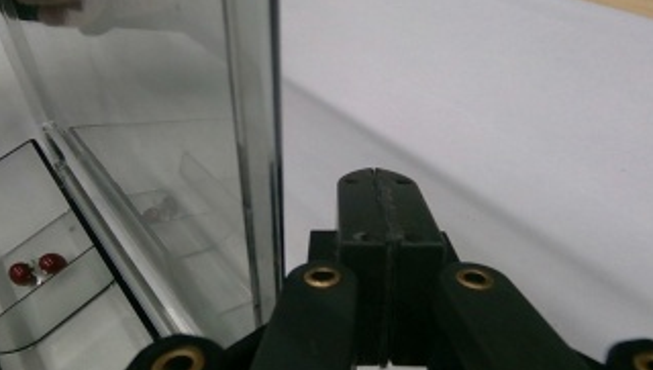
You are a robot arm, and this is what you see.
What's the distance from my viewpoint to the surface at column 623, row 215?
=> around 17.5 cm
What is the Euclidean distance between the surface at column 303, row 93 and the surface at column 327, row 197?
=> around 7.7 cm
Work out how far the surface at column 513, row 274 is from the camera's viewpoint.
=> around 17.0 cm
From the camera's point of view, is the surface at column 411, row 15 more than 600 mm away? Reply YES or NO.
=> NO
